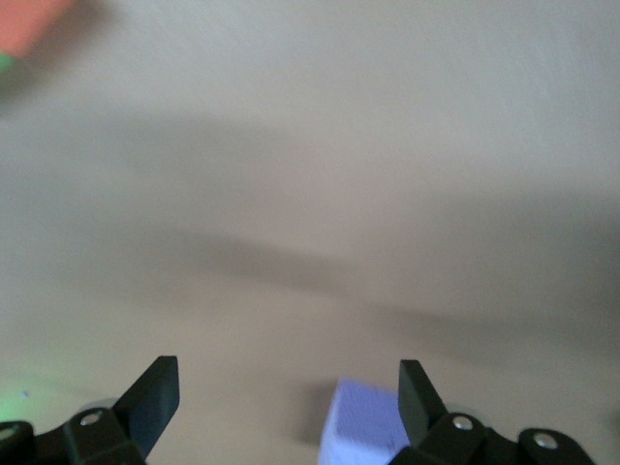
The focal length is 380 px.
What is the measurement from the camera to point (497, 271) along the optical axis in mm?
258

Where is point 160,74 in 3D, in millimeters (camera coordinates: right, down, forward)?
(-101, -107, 246)

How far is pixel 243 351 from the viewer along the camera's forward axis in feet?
1.01

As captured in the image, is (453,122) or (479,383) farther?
(479,383)

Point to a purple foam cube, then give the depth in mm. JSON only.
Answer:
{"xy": [362, 424], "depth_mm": 268}

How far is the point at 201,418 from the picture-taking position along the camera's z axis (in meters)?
0.34

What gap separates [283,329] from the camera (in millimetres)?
297

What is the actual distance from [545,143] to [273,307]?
215 millimetres

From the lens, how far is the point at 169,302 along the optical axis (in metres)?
0.30

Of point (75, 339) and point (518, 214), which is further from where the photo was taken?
point (75, 339)

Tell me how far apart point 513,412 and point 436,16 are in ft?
0.95

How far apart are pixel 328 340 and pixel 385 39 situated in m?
0.21

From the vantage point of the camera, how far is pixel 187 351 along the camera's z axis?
0.32m

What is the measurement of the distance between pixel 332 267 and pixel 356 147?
0.09 metres

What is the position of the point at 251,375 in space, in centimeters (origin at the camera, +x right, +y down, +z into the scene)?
(-5.2, 11.7, 31.6)

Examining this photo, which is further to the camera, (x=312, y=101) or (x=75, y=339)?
(x=75, y=339)

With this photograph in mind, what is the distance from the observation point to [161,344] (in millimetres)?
320

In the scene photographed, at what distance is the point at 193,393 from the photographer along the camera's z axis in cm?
33.2
